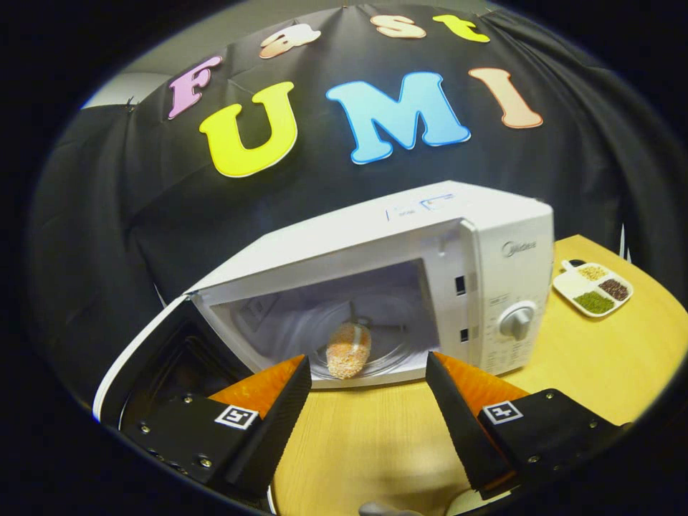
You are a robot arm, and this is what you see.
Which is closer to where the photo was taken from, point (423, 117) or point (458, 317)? Point (458, 317)
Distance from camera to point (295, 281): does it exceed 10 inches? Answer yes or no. No
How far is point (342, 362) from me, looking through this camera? Approximately 11.1 inches
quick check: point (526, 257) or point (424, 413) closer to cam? Point (526, 257)
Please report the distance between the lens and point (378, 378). Approximately 10.7 inches
